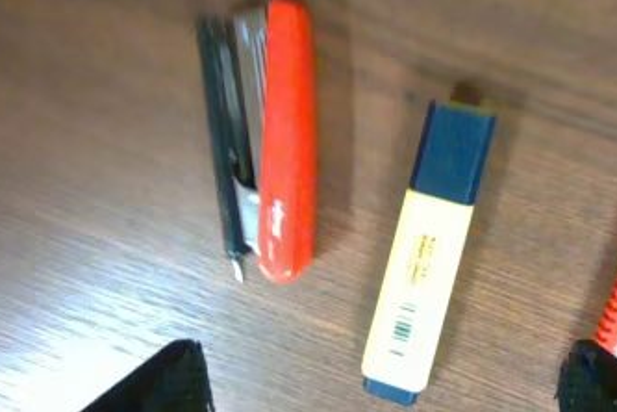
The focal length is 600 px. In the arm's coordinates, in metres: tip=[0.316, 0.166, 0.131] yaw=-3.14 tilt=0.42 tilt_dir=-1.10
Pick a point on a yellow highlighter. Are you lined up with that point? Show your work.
Yellow highlighter: at (458, 125)
Spot straight below the gripper: (458, 220)
Gap right in the picture: about 0.000 m
Gap up in the picture: about 0.034 m
Picture right, in the arm's axes = (cos(yaw), sin(yaw)) = (cos(-3.14), sin(-3.14)) = (-1.000, -0.002)
Picture up, in the arm's axes = (-sin(yaw), cos(yaw)) = (0.002, -1.000)
Move = gap right * picture right + gap up * picture up = 0.000 * (-1.000, -0.002) + 0.034 * (0.002, -1.000) = (0.000, -0.034) m
Goal = tip + move = (0.316, 0.166) + (0.000, -0.034) = (0.316, 0.132) m
Length of the move = sqrt(0.000^2 + (-0.034)^2) = 0.034 m
Lined up (within 0.02 m)? 0.034 >= 0.02, so no
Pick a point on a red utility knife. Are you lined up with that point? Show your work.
Red utility knife: at (256, 43)
Spot straight below the gripper: (458, 220)
Gap right in the picture: about -0.076 m
Gap up in the picture: about 0.063 m
Picture right, in the arm's axes = (cos(yaw), sin(yaw)) = (cos(-3.14), sin(-3.14)) = (-1.000, -0.002)
Picture up, in the arm's axes = (-sin(yaw), cos(yaw)) = (0.002, -1.000)
Move = gap right * picture right + gap up * picture up = -0.076 * (-1.000, -0.002) + 0.063 * (0.002, -1.000) = (0.076, -0.063) m
Goal = tip + move = (0.316, 0.166) + (0.076, -0.063) = (0.392, 0.103) m
Length of the move = sqrt(0.076^2 + (-0.063)^2) = 0.099 m
Lined up (within 0.02 m)? 0.099 >= 0.02, so no
